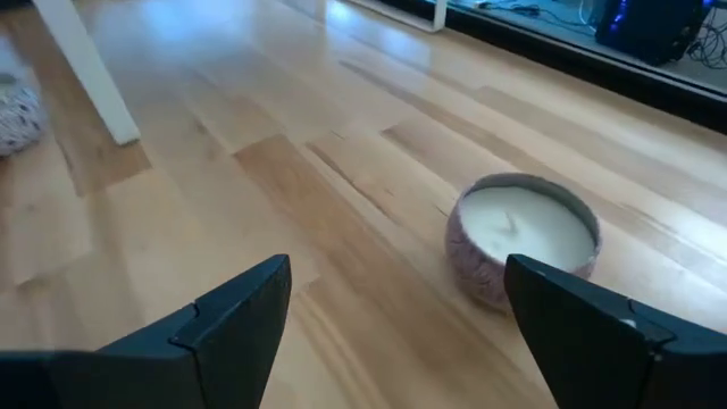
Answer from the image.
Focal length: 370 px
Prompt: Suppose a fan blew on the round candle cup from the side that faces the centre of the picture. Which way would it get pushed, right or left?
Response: Right

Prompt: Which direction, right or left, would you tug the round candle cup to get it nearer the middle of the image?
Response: Left

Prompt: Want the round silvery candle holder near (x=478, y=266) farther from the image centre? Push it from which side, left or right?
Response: Left

